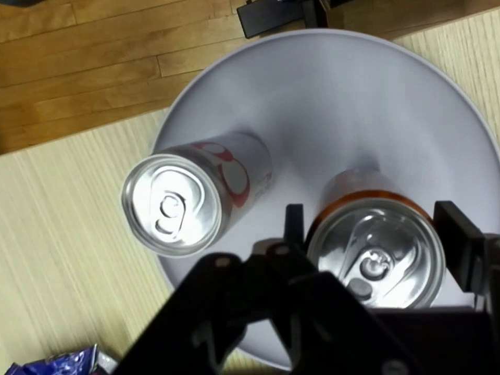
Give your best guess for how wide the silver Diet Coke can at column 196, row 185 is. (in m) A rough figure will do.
~0.05 metres
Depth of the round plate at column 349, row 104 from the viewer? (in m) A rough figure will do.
~0.27 metres
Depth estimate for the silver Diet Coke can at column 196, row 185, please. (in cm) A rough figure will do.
~19 centimetres
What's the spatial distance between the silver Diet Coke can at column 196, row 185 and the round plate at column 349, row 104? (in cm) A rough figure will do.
~13 centimetres
